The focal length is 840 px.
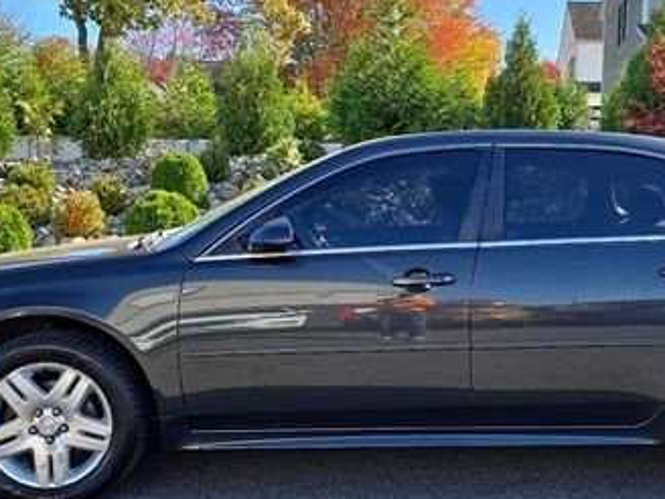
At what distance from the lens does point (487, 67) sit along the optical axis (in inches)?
1308

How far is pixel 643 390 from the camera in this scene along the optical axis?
3.41 metres

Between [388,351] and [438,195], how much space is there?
28.1 inches

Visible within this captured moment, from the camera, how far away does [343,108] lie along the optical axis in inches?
492

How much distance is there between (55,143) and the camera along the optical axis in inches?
544

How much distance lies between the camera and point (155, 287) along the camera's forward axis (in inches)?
140

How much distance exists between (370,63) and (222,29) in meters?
24.8

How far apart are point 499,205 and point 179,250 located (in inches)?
54.1

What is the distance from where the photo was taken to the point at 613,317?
3.37 m

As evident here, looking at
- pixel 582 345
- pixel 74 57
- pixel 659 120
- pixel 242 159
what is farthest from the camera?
pixel 74 57

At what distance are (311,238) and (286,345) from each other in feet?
1.52

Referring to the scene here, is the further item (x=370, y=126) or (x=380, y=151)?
(x=370, y=126)

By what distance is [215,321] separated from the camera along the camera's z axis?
352cm

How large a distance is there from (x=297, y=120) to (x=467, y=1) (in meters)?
21.2

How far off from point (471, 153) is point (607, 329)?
38.2 inches

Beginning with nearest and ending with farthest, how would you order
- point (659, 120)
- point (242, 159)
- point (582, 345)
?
point (582, 345)
point (659, 120)
point (242, 159)

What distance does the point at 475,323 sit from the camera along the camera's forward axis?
341cm

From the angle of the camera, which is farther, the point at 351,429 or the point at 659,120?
the point at 659,120

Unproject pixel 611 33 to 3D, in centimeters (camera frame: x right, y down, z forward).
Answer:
(1042, -808, 3046)

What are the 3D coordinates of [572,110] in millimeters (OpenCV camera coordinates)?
(3772, -2181, 12847)

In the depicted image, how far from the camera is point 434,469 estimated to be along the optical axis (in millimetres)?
3908

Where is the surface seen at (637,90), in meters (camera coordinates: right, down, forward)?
(4.48, -2.34, 11.91)
